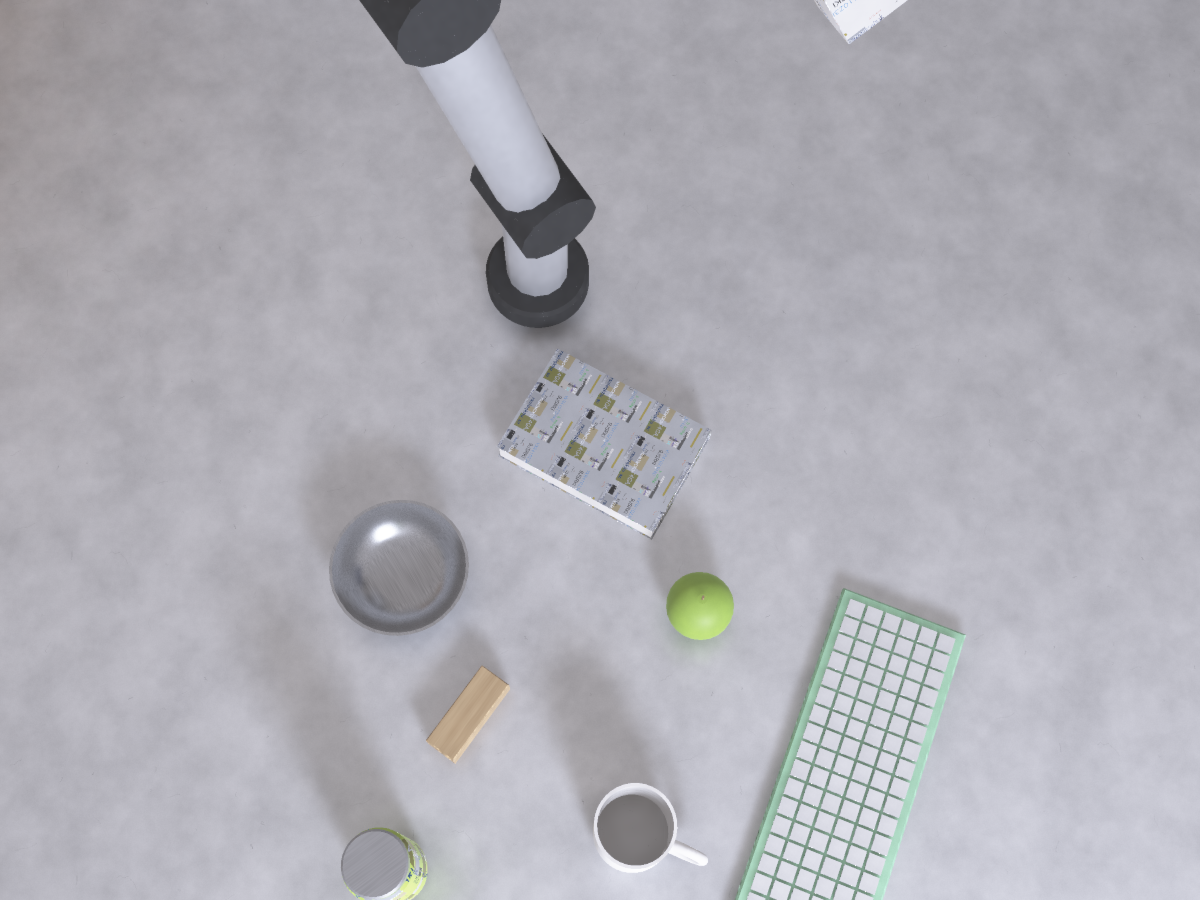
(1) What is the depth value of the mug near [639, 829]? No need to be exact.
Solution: 1.4 m.
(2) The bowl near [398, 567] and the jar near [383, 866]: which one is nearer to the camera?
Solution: The jar.
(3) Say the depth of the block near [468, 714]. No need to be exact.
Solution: 1.4 m.
